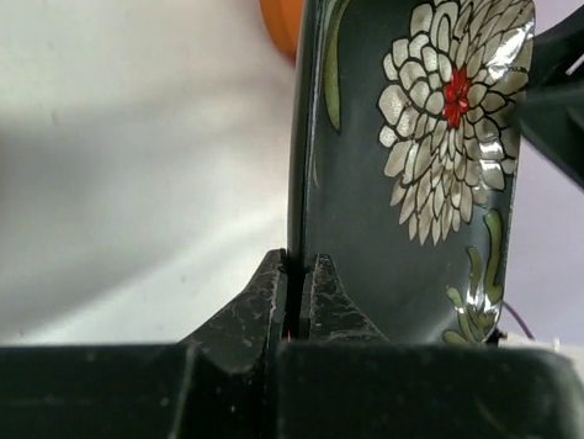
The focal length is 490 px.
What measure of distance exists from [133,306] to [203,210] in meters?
0.092

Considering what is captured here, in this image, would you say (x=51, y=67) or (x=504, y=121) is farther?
(x=51, y=67)

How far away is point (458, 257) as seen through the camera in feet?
0.742

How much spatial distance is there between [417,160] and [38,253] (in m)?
0.207

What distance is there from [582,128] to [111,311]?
293 mm

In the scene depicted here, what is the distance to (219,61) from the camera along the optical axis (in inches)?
15.66

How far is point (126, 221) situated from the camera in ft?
1.040

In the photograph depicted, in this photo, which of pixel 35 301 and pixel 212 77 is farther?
pixel 212 77

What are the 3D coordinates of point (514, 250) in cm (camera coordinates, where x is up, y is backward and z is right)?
(-5.6, -83.8, 39.6)

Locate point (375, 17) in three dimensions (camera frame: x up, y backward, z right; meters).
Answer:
(0.066, -0.154, 0.027)

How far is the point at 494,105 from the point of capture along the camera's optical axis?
8.70 inches

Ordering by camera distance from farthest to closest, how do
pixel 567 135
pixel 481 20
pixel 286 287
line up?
pixel 567 135, pixel 481 20, pixel 286 287

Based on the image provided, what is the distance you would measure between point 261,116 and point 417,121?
0.274 m

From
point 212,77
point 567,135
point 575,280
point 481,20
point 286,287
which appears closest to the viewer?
point 286,287

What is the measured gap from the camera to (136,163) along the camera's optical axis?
325 millimetres

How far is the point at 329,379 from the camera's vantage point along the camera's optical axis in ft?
0.107

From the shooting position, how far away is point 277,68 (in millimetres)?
468

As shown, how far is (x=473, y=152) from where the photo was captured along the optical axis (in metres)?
0.220

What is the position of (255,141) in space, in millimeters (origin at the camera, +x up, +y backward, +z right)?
(70, -434, -32)

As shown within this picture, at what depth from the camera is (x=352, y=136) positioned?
16.0 cm

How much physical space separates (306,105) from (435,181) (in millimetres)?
94

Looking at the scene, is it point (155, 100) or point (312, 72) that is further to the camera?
point (155, 100)

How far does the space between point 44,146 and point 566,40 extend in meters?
0.303
